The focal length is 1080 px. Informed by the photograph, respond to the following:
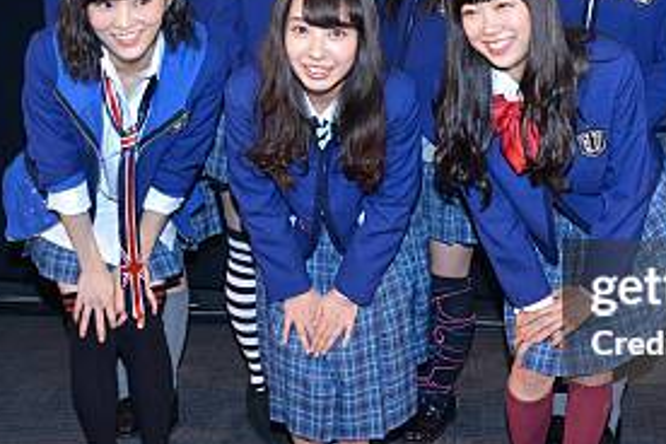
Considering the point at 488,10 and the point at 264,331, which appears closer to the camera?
the point at 488,10

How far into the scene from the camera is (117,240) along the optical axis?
216cm

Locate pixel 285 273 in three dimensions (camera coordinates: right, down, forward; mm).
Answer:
(-87, 97, 2075)

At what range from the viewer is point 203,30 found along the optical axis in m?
2.17

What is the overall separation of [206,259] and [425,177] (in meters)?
1.23

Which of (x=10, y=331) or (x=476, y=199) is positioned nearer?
(x=476, y=199)

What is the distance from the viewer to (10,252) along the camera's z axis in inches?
137

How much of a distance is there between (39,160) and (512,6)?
3.04 feet

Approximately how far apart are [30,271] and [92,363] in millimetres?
1372

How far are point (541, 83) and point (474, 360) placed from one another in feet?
4.53

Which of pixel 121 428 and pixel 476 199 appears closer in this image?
pixel 476 199

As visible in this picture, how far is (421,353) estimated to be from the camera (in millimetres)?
2271

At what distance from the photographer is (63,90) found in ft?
6.68

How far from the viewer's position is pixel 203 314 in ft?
11.2

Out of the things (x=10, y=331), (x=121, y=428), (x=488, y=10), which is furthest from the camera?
(x=10, y=331)

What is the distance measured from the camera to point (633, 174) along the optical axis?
1895mm

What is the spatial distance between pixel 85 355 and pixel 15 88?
4.86ft

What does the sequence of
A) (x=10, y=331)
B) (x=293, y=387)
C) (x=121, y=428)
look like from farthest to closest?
(x=10, y=331), (x=121, y=428), (x=293, y=387)

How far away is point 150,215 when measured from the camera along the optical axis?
2.15 m

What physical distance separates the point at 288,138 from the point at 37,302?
5.82 feet

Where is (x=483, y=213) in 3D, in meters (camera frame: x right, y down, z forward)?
(0.28, -0.02, 1.96)

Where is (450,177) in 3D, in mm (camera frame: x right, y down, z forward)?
(213, -81, 1944)

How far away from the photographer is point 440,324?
249 centimetres
